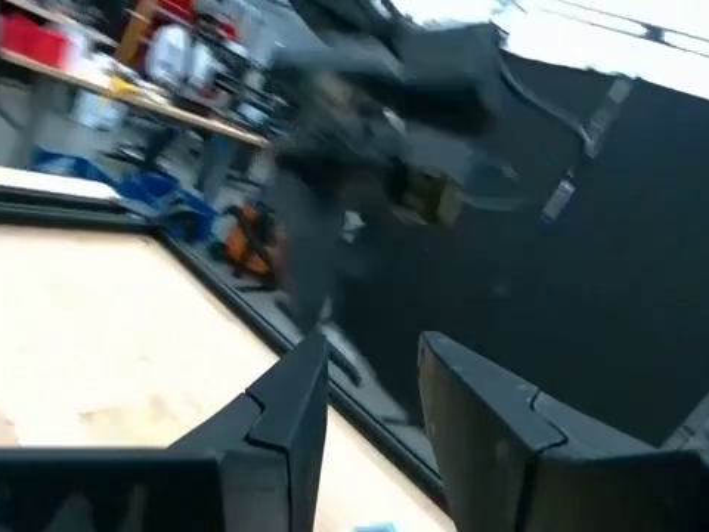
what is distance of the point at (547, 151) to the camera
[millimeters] Around 2058 mm.
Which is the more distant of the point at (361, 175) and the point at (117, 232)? The point at (117, 232).
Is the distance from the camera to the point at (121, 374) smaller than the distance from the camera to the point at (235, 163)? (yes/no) Yes.
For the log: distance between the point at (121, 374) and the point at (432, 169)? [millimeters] Around 320 mm.
